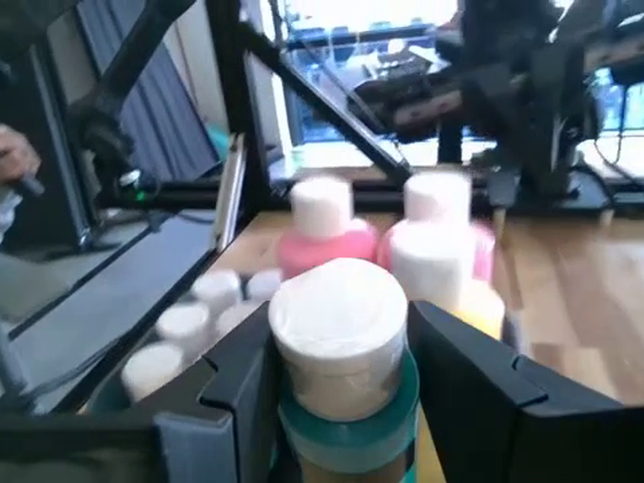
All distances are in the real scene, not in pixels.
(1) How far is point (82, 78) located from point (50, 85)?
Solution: ~8.8 inches
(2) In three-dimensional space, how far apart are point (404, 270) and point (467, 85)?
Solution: The distance is about 7.9 inches.
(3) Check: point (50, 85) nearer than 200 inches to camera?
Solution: Yes
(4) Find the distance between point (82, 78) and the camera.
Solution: It's 87.4 inches away.
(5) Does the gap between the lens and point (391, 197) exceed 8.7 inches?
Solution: Yes
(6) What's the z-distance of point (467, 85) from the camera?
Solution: The depth is 11.6 inches.
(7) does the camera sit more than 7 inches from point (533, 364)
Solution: No
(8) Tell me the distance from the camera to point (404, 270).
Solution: Roughly 5.8 inches.
